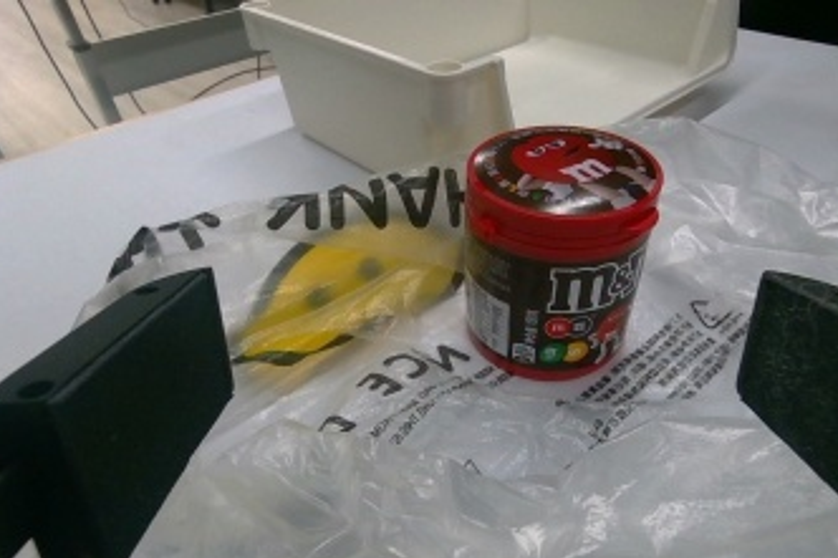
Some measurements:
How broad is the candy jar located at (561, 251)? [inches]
That'd be about 2.3 inches.
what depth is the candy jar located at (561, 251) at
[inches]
6.6 inches.
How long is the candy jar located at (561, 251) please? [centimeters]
It measures roughly 9.2 centimeters.
